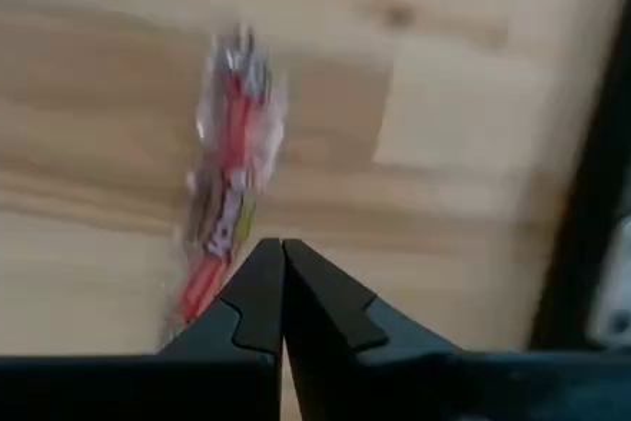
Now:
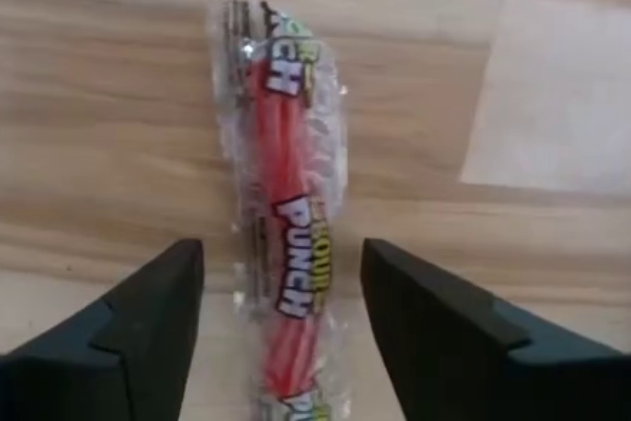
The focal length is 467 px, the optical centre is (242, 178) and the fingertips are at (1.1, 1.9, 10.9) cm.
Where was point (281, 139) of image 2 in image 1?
[238, 128]
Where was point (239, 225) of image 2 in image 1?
[195, 183]
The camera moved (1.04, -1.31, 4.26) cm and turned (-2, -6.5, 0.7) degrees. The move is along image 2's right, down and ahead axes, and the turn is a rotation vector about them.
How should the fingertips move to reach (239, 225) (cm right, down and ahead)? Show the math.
Same point in image 1: (195, 183)
Lens distortion: small
With the camera's turn undone = (195, 183) rotated by (2, 6.5, -0.7) degrees = (248, 167)
Disparity in y = 167 − 225 = -58 px
Pixels from centre = 167 − 178 = -11 px
Depth = (focal length × move down − pixels from centre × move ahead) / disparity = (467 × (-1.31) − (-11) × 4.26) / (-58) = (-611.77 − (-46.86)) / (-58) = -564.91 / (-58) = 9.7 cm
Right of the camera = (x − centre x) × depth / focal length = (239 − 242) × 9.7 / 467 = -0.1 cm
Down from the camera = (y − centre y) × depth / focal length = (225 − 178) × 9.7 / 467 = 1.0 cm
Offset = (right, down, depth) − fingertips = (-0.1, 1.0, 9.7) − (1.1, 1.9, 10.9) = (-1.2, -0.9, -1.2) cm
Between the fingers? maybe
